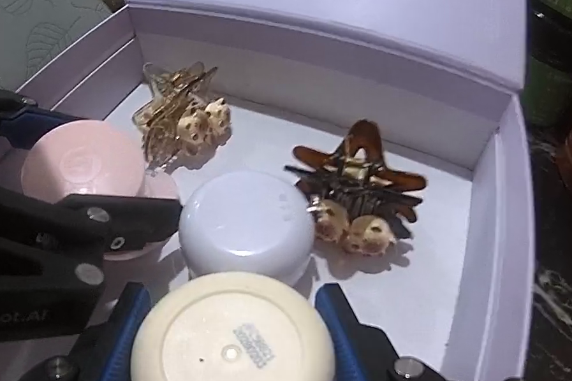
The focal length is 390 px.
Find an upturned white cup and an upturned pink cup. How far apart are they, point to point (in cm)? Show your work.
Upturned white cup: at (245, 225), depth ≈ 13.3 cm
Upturned pink cup: at (82, 162), depth ≈ 14.2 cm
Gap across the image ≈ 6.6 cm
Depth gap = 14.2 - 13.3 = 0.9 cm
Distance = sqrt(gap across the image^2 + depth gap^2) = sqrt(6.6^2 + 0.9^2) = 6.7 cm
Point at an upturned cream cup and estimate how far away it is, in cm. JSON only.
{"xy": [232, 363], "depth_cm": 8.3}
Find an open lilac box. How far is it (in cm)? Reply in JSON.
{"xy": [500, 232], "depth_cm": 12.4}
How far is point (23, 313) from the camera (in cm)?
7.4
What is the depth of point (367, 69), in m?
0.176
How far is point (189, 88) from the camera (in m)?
0.188
